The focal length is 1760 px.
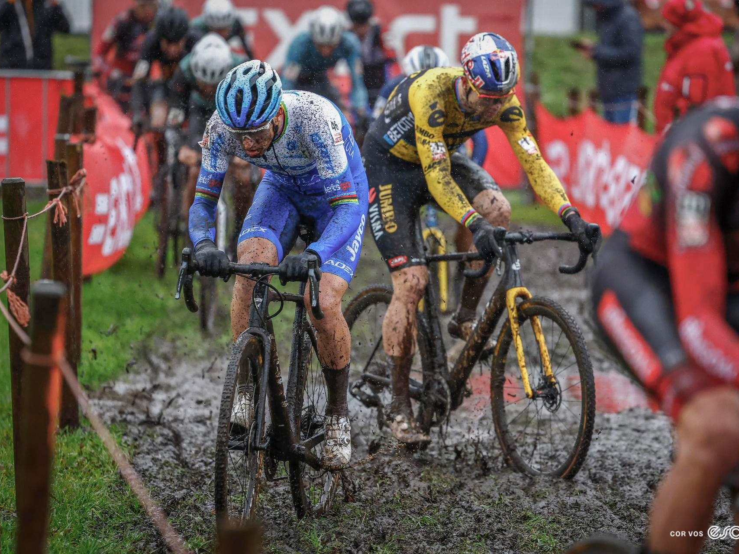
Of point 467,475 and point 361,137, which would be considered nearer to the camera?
point 467,475

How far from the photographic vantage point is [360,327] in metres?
12.8

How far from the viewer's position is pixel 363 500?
31.6 feet

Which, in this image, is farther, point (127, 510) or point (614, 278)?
point (127, 510)

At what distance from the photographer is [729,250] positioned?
5.59 metres

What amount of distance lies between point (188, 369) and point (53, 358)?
8.75 m

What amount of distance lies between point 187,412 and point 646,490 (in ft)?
12.5

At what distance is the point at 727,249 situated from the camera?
5596 mm

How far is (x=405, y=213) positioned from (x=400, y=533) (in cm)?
303

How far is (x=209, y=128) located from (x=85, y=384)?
423 centimetres

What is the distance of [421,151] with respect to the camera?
10.8 meters

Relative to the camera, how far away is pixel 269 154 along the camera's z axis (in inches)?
368

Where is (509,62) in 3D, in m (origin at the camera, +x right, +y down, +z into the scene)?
(0.82, -1.25, 10.27)

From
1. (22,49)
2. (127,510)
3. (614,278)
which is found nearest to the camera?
(614,278)

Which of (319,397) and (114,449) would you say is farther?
(319,397)

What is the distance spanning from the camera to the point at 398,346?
11.0 metres

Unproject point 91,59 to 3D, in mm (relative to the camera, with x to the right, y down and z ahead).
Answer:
(-4630, -3630, 29354)

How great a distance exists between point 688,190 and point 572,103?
25.5 m

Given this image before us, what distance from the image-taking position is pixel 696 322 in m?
4.95

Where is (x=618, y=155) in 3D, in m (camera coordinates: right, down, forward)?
(3.11, -1.51, 21.86)

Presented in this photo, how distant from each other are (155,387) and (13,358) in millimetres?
4575

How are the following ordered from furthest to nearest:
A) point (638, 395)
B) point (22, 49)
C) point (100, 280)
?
point (22, 49) > point (100, 280) > point (638, 395)

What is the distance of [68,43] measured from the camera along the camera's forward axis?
144 ft
